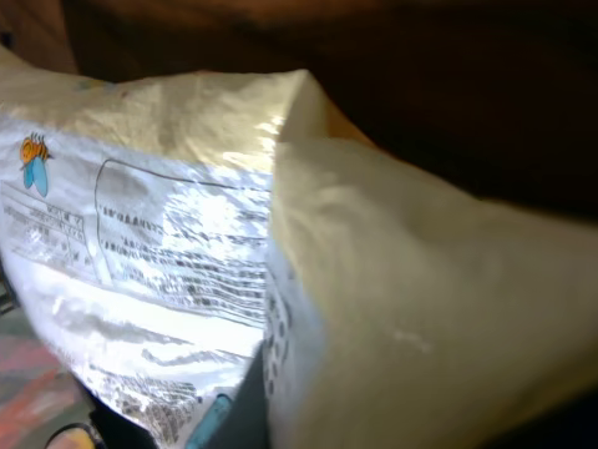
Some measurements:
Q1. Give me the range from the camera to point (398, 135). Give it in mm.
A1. 71 millimetres

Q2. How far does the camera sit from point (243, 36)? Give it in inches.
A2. 3.6 inches

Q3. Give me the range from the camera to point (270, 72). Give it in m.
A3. 0.090 metres

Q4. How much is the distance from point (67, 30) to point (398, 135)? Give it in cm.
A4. 16.5 centimetres

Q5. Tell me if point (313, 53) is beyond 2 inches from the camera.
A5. yes

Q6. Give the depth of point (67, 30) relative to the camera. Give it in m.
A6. 0.169 metres

